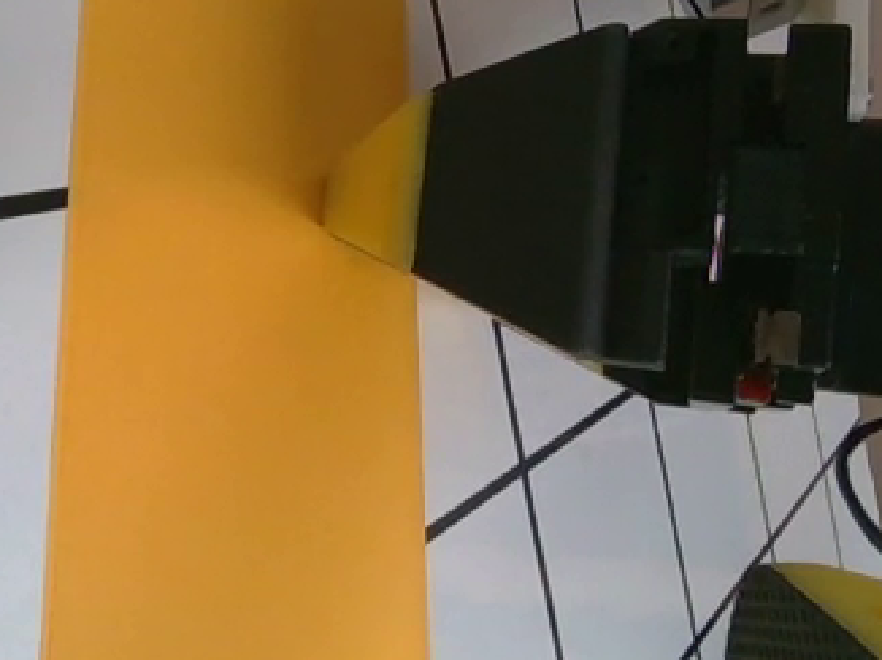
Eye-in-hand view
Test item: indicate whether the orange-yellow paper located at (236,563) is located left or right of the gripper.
left
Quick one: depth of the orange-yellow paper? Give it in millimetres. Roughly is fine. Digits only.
222
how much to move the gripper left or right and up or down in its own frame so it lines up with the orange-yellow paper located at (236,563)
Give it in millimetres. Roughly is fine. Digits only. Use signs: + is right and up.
[-13, -90]
